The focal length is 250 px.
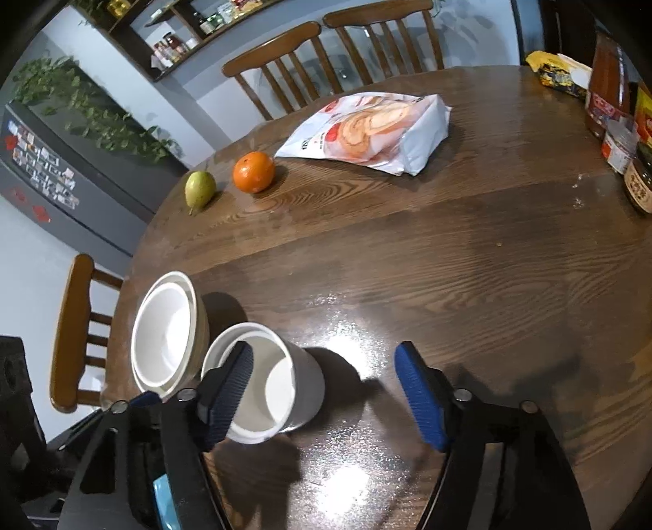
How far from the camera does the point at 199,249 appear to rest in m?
0.339

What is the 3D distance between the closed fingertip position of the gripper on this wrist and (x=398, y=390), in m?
0.076

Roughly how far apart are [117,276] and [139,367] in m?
1.444

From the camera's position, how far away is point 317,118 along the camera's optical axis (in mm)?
330

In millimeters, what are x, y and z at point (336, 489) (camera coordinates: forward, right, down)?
(144, 10, 164)

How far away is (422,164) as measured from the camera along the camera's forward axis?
0.215m

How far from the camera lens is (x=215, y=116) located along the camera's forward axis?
1.077 metres

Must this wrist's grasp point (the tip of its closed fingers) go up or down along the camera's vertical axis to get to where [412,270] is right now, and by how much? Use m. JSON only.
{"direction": "up", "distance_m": 0.044}

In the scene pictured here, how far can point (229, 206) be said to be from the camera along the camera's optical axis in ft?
1.143

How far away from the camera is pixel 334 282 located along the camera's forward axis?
8.73 inches

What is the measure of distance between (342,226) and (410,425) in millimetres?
187

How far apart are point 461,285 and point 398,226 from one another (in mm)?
78

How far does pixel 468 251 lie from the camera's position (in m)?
0.180

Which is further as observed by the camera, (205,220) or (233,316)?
(205,220)

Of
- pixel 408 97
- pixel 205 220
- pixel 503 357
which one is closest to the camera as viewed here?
pixel 503 357

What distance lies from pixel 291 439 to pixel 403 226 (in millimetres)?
209

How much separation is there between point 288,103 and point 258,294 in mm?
990

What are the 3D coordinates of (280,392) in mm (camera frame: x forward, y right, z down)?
(194, -36, 96)

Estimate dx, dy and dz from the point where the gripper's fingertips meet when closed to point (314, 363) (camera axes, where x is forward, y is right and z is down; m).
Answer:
(0.053, -0.008, 0.027)

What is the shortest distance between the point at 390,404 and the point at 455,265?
11.8 cm

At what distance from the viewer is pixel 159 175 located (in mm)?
1036

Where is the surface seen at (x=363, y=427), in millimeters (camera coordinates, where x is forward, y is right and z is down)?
(161, 29, 110)

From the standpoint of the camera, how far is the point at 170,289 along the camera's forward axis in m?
0.242

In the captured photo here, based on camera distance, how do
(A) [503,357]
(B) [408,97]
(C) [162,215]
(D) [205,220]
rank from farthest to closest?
(C) [162,215] > (D) [205,220] > (B) [408,97] > (A) [503,357]

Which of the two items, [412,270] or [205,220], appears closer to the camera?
[412,270]

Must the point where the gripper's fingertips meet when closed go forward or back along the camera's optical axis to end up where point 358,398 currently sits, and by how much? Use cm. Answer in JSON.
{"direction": "forward", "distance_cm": 4.3}
